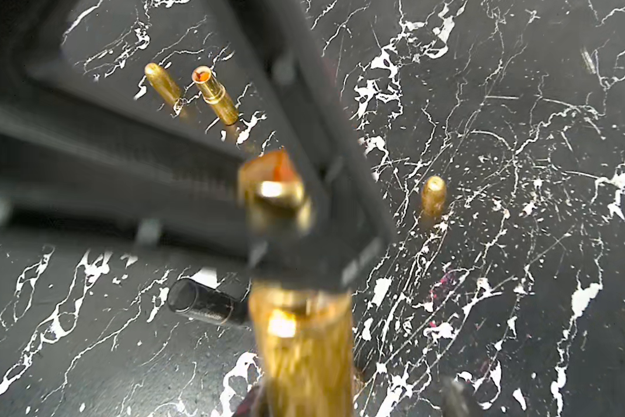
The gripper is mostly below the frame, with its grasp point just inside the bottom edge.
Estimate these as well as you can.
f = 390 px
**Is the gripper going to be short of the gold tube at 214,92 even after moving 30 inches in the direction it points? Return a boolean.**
False

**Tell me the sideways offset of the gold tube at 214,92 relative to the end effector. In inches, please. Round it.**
Roughly 5 inches to the left for the gold tube at 214,92.

